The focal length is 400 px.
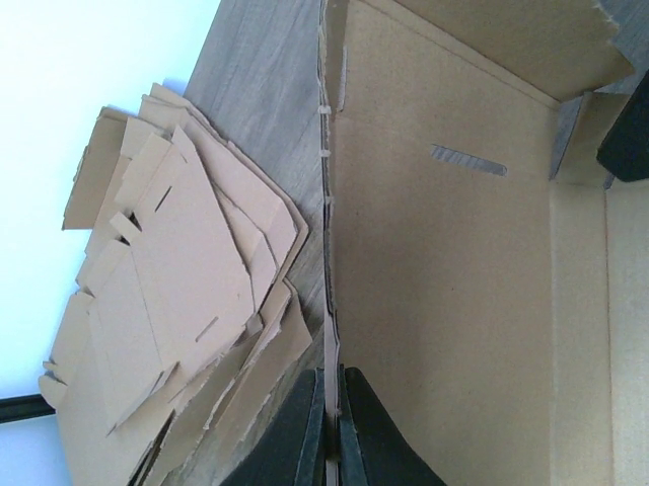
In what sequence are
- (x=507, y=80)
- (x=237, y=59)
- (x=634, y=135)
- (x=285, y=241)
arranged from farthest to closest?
(x=237, y=59) > (x=285, y=241) > (x=507, y=80) > (x=634, y=135)

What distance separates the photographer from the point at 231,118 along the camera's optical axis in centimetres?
45.8

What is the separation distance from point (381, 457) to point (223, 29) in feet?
1.807

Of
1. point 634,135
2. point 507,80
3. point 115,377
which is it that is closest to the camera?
point 634,135

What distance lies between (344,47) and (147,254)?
44.7 cm

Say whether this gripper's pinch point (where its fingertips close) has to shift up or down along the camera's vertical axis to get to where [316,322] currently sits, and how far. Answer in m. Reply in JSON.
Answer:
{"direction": "down", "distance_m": 0.030}

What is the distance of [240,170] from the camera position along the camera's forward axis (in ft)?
1.369

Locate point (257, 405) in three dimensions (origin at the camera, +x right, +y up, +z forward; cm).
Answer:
(-5.9, -13.1, 32.6)

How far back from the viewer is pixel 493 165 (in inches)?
7.22

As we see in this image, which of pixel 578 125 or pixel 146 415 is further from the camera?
pixel 146 415

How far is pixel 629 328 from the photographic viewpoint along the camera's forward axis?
19.4 cm

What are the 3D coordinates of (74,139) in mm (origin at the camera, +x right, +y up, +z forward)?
(-337, 143, 521)

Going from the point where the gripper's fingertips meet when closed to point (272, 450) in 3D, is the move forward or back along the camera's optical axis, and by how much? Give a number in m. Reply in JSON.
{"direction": "back", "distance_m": 0.038}

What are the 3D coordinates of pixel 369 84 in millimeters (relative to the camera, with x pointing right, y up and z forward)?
(17, 67, 163)

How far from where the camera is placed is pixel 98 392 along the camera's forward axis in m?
0.576

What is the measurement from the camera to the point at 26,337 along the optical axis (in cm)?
63.8

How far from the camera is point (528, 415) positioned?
7.27 inches

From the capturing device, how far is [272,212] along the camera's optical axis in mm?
379

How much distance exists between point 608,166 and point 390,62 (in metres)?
0.091

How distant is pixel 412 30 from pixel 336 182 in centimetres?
7.5

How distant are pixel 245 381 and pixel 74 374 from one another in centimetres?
47.2

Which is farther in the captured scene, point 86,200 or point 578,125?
point 86,200

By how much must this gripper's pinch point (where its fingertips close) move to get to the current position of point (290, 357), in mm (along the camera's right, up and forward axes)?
(-31, -54, 220)

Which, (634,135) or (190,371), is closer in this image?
(634,135)

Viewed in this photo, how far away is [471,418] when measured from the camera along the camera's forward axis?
0.167 meters

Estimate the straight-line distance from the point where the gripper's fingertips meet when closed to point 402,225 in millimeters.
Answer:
87

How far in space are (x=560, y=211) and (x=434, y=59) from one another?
98mm
